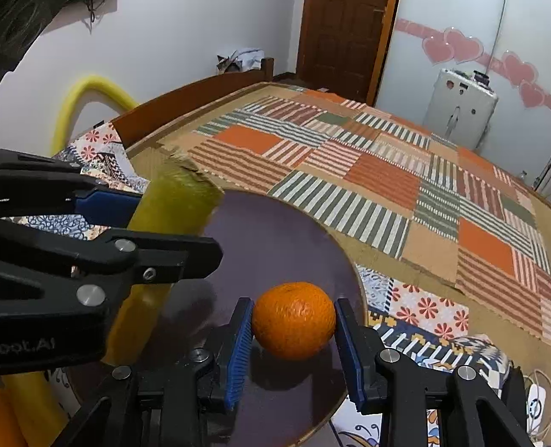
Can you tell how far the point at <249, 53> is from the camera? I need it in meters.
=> 1.544 m
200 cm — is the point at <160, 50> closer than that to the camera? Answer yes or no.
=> yes
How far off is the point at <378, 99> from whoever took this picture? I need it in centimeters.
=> 167.2 cm
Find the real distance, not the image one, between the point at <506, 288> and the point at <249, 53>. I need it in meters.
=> 1.884 m
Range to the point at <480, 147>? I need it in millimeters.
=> 1390 mm
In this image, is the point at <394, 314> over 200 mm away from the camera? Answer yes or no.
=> yes
